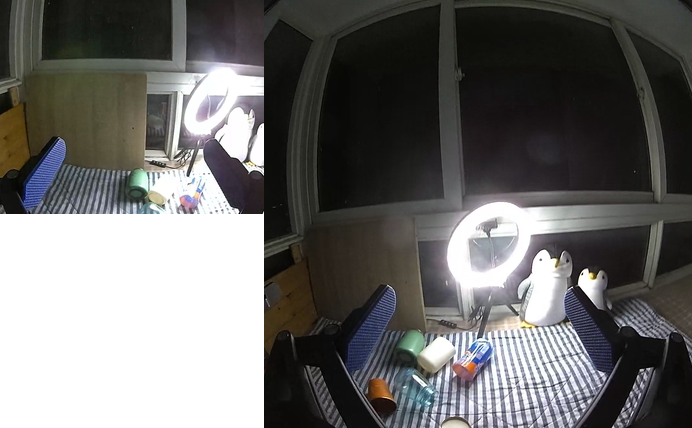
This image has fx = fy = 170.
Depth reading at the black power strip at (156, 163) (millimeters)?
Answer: 745 mm
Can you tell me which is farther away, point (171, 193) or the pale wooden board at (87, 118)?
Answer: the pale wooden board at (87, 118)
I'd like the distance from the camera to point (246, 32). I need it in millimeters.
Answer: 606 mm
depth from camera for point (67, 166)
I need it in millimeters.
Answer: 677 mm
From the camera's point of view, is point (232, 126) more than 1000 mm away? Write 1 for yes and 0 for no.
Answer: 0
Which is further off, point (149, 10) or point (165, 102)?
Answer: point (165, 102)
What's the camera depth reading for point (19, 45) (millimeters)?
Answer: 628 mm
